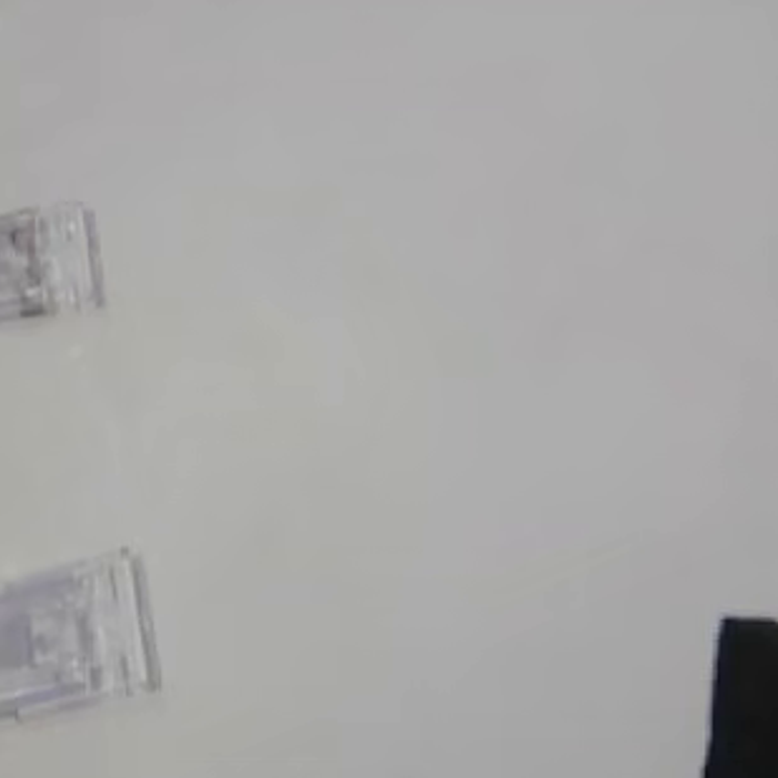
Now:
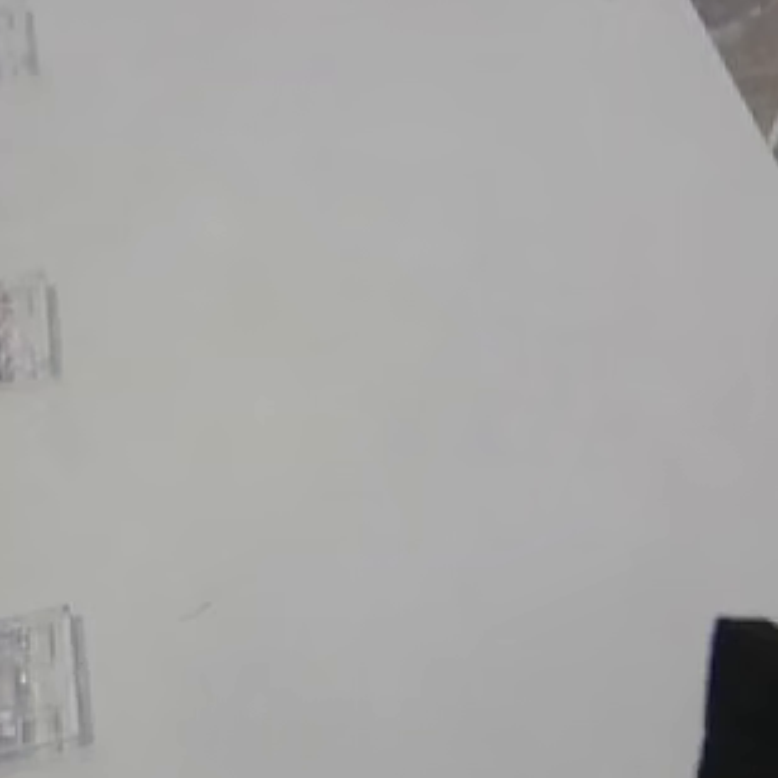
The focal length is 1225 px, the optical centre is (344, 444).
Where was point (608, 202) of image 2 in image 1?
[673, 90]
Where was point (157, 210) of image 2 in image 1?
[195, 123]
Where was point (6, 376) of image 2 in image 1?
[49, 310]
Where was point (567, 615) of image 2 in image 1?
[642, 540]
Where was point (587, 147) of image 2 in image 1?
[650, 29]
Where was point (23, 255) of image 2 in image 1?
[60, 179]
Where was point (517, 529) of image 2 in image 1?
[587, 451]
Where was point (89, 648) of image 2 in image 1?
[152, 591]
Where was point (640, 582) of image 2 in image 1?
[718, 502]
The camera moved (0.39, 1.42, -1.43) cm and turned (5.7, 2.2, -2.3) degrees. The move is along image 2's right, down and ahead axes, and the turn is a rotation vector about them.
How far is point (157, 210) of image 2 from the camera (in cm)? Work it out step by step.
Match in image 1: (195, 123)
Lens distortion: small
Without the rotation = (195, 123) rotated by (-5.7, -2.2, 2.3) degrees = (161, 243)
Parallax in y = 243 − 210 = 33 px
Pixels from centre = 243 − 444 = -201 px
Depth = (focal length × move down − pixels from centre × move ahead) / parallax = (1225 × 1.42 − (-201) × (-1.43)) / 33 = (1739.5 − 287.43) / 33 = 1452.07 / 33 = 44.0 cm
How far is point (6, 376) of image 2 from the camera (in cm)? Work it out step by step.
Match in image 1: (49, 310)
Lens distortion: small
Without the rotation = (49, 310) rotated by (-5.7, -2.2, 2.3) degrees = (4, 419)
Parallax in y = 419 − 376 = 43 px
Pixels from centre = 419 − 444 = -25 px
Depth = (focal length × move down − pixels from centre × move ahead) / parallax = (1225 × 1.42 − (-25) × (-1.43)) / 43 = (1739.5 − 35.75) / 43 = 1703.75 / 43 = 39.6 cm
